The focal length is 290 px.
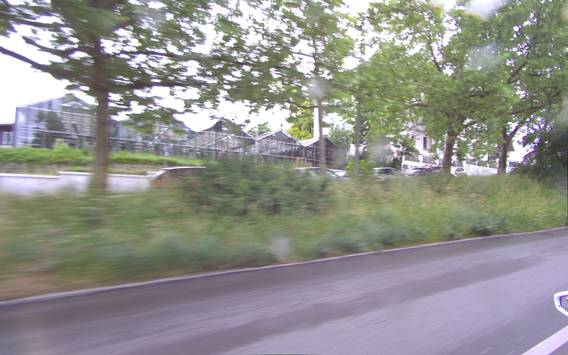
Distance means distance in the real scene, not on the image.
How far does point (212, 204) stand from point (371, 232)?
374 cm

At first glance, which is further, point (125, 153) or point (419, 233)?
point (125, 153)

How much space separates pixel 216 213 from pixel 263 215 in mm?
1128

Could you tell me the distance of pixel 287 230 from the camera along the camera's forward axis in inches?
253

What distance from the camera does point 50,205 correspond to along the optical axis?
6101 millimetres

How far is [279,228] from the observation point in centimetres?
652

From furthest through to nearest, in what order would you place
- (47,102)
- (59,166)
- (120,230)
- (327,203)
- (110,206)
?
1. (47,102)
2. (59,166)
3. (327,203)
4. (110,206)
5. (120,230)

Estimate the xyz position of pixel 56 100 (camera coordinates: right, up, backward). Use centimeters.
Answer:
(-1679, 554, -2133)

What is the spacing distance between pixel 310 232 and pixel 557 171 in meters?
22.0

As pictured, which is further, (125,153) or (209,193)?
(125,153)

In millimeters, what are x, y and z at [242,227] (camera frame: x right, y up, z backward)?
(-964, -1026, -6454)

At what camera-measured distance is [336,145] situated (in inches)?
1425

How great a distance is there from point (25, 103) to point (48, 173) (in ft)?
23.0

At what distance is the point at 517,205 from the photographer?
12.4 metres

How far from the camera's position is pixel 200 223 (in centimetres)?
616

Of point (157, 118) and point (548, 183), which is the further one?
point (548, 183)

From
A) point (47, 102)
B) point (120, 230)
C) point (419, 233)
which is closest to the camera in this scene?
point (120, 230)

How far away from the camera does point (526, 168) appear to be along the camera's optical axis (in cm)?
2092

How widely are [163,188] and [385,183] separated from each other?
8.83 meters

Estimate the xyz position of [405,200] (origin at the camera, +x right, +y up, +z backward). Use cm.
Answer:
(416, -70, -1014)

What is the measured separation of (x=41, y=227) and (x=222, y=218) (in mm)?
2913

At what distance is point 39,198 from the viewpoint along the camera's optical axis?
20.1 feet

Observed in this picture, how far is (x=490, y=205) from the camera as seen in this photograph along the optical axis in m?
12.1
